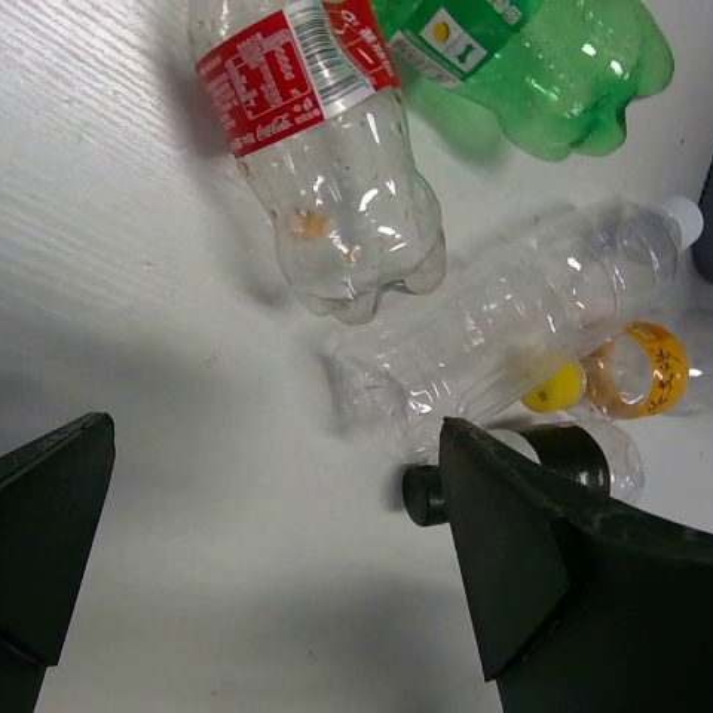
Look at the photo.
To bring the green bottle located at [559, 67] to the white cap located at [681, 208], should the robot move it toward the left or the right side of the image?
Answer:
right
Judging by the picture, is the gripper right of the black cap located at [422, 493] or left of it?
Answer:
left
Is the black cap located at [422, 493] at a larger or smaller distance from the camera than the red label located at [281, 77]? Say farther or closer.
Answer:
farther
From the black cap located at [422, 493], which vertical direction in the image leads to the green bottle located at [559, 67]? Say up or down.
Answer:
up
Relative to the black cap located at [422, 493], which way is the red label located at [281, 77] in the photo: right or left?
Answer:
left
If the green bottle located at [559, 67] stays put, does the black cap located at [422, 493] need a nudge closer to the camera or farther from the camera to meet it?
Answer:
closer
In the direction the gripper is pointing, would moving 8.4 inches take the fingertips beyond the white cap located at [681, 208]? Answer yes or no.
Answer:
yes
